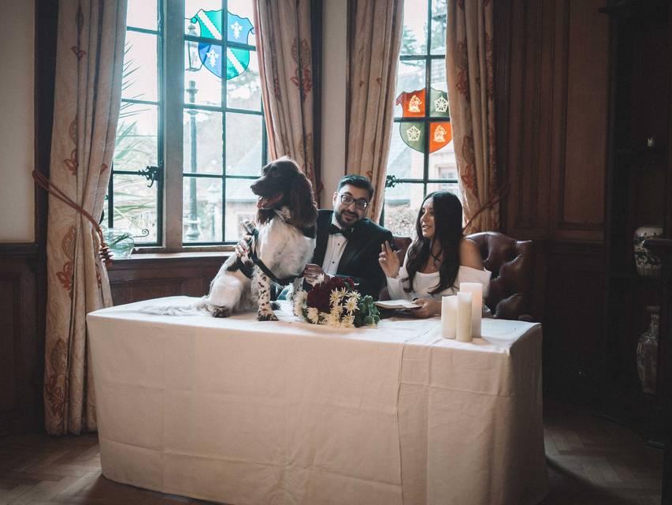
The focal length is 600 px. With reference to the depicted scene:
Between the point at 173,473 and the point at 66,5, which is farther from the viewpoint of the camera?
the point at 66,5

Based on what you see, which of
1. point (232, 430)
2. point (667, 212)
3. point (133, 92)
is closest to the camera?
point (232, 430)

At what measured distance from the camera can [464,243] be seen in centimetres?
274

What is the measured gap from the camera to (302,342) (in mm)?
2138

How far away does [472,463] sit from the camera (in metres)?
1.85

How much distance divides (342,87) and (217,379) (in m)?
2.43

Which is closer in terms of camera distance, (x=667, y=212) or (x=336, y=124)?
(x=667, y=212)

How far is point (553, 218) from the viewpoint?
386cm

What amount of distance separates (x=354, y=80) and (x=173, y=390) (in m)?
2.47

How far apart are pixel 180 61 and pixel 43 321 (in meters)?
1.76

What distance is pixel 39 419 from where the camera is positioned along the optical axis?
128 inches

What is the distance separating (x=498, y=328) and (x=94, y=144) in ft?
7.68

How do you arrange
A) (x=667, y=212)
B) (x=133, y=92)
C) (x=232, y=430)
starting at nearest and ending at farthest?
(x=232, y=430)
(x=667, y=212)
(x=133, y=92)

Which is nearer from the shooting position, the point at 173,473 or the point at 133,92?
the point at 173,473

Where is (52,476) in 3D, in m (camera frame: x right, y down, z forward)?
(-1.25, 0.99, 2.66)

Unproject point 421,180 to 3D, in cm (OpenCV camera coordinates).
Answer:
(59, -50, 416)

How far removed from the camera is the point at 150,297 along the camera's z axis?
11.7ft

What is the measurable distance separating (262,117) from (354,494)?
2.73 metres

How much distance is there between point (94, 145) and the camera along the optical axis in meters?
3.25

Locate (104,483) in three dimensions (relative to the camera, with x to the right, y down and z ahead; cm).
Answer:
(-98, 98, 255)

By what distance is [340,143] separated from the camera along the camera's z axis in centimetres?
408

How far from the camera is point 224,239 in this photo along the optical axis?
13.1 feet

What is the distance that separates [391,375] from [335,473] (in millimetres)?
424
